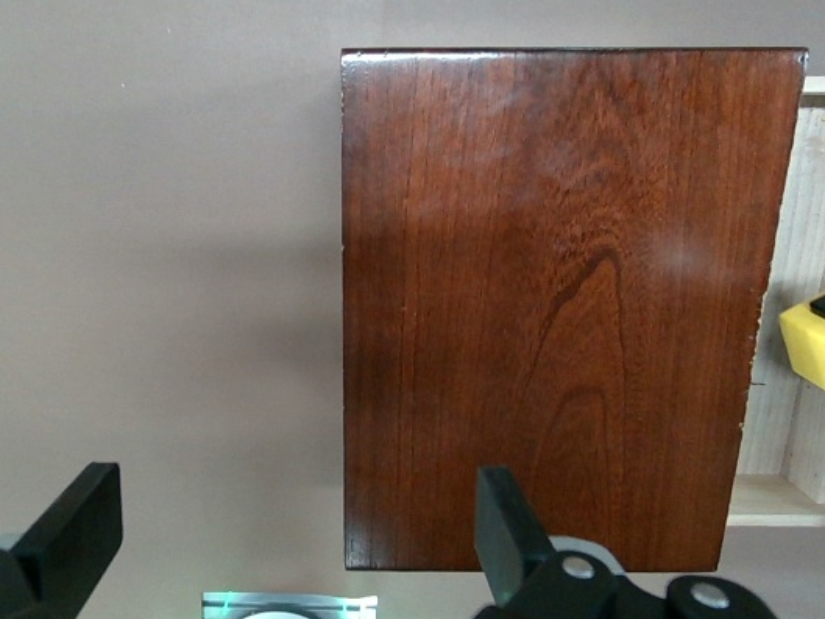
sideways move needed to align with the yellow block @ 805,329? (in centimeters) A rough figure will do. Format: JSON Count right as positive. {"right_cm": 33}
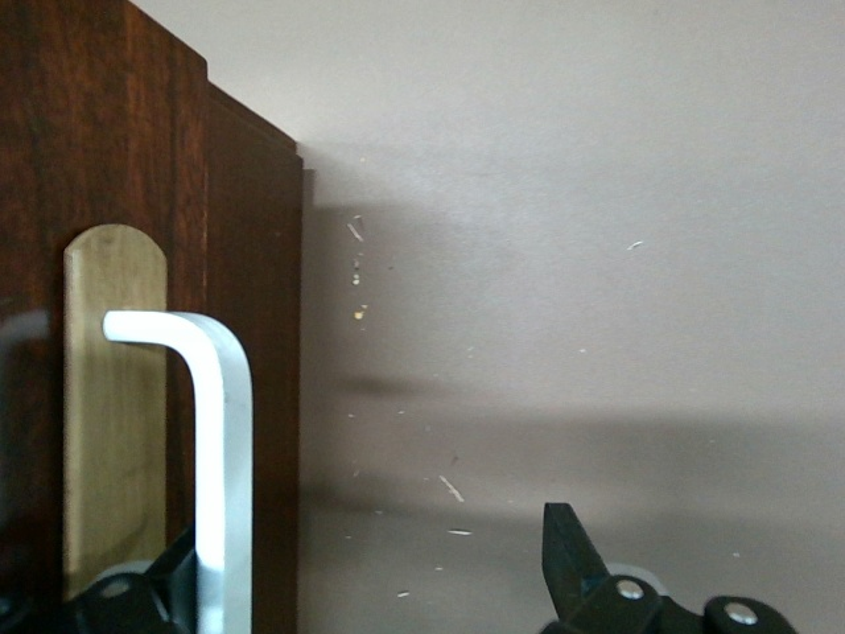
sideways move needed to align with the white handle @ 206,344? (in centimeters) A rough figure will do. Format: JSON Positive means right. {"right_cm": -4}
